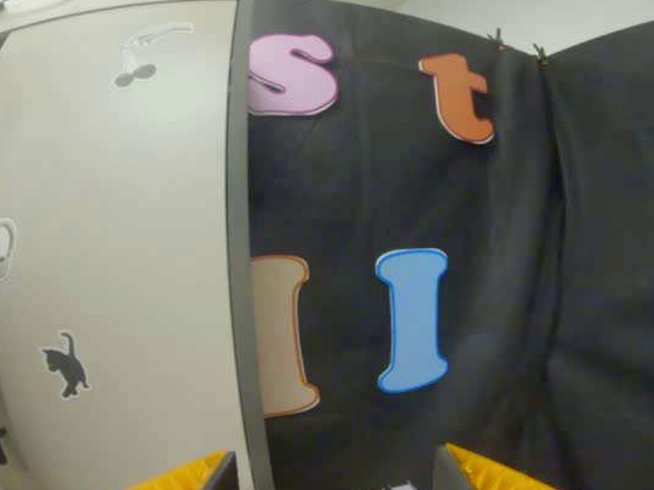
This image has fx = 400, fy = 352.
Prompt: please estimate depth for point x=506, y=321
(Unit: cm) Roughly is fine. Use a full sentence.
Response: The range from the camera to point x=506, y=321 is 74 cm.

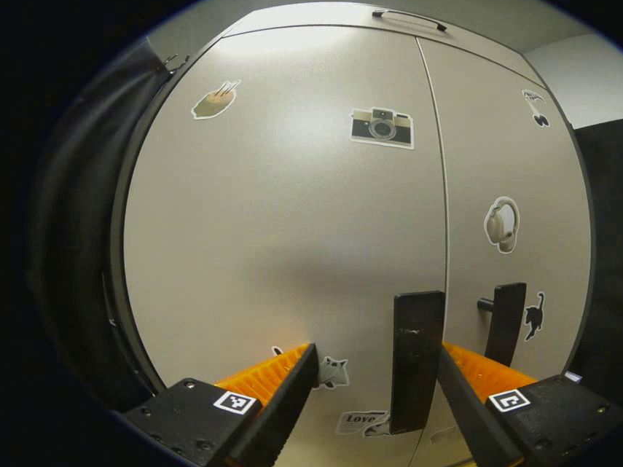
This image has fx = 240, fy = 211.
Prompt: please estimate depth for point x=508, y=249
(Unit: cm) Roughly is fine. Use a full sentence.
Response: The range from the camera to point x=508, y=249 is 14 cm.

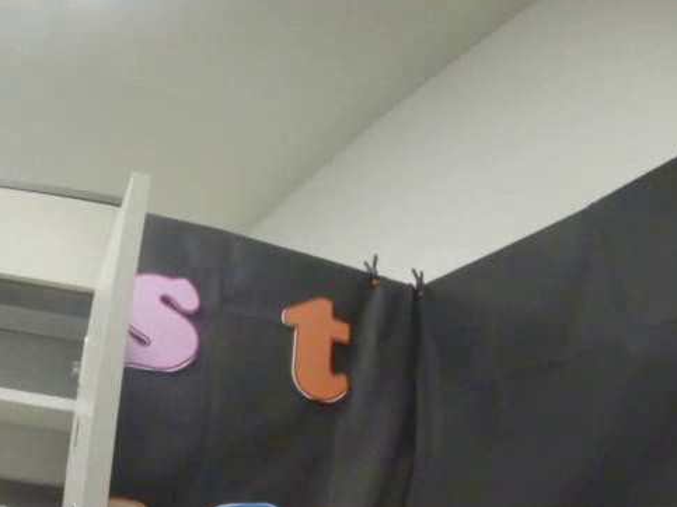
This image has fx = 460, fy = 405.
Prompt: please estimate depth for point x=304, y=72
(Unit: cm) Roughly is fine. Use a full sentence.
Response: The range from the camera to point x=304, y=72 is 193 cm.

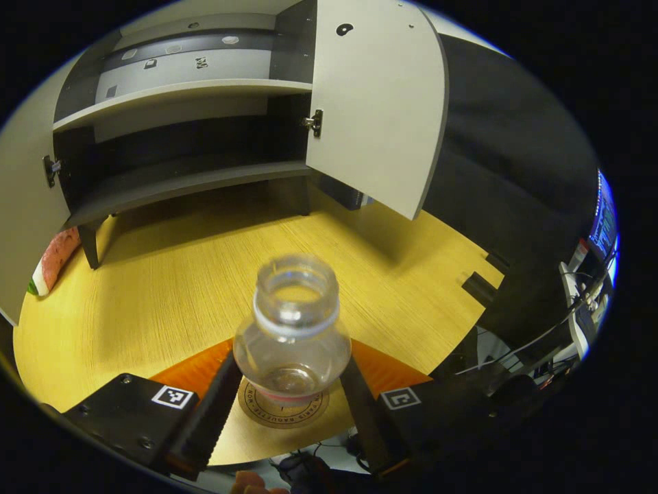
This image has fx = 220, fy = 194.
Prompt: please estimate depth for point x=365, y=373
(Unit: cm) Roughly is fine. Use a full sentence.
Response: The range from the camera to point x=365, y=373 is 10 cm.

